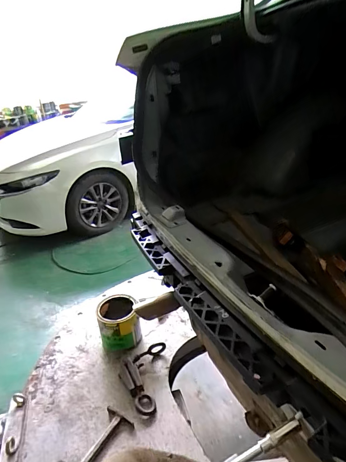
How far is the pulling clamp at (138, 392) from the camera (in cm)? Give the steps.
Edge pixels: (123, 360), (151, 417)
True size ≈ 20.6 cm
Size in the image = √((151 − 123)² + (417 − 360)²) = 64 px
Focal length ≈ 320 px
Distance from the camera = focal length × true size / size in the image = 320 × 20.6 / 64 = 103.0 cm
